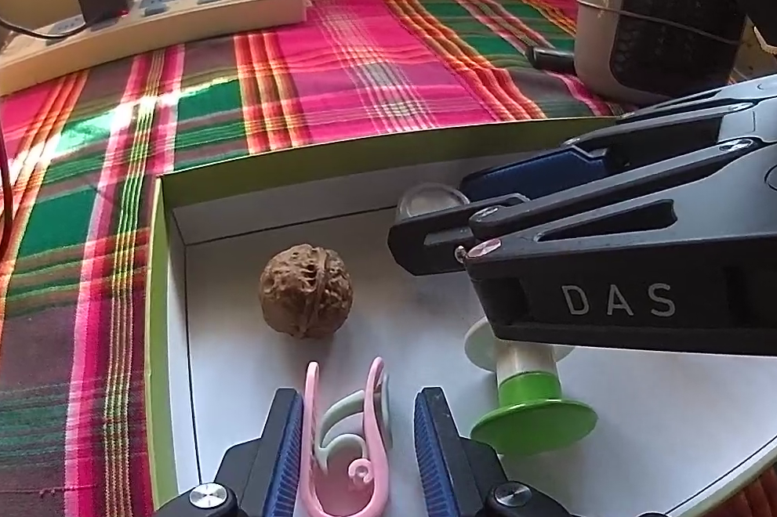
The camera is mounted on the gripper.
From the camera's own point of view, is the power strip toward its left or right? left
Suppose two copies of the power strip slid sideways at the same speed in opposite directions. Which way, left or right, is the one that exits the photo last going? right
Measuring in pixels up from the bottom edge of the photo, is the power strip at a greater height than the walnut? yes
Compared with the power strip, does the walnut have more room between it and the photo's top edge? yes
